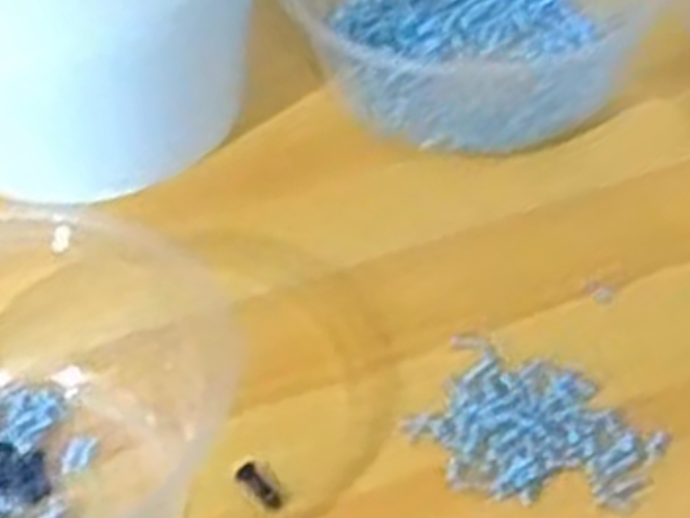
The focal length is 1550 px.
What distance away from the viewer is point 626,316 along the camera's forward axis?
1.611 ft

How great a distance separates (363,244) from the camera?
52.7 cm

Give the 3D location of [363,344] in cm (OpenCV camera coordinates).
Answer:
(0.6, 2.7, 49.9)

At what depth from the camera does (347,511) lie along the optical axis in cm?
44.8

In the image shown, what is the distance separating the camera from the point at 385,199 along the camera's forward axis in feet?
1.756

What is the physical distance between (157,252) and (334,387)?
7.5cm

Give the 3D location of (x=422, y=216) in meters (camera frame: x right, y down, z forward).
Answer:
(0.026, -0.014, 0.534)

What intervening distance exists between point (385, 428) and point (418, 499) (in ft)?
0.094

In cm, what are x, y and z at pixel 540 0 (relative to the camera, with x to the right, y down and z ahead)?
(7.4, -9.8, 59.9)

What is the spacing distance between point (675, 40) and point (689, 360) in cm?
14.4

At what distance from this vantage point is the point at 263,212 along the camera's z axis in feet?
1.736

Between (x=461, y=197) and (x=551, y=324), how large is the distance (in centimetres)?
6.5

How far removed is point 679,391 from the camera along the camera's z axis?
469mm

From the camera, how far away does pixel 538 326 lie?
1.624 feet

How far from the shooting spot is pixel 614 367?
478 millimetres

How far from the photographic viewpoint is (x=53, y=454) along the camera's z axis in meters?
0.461
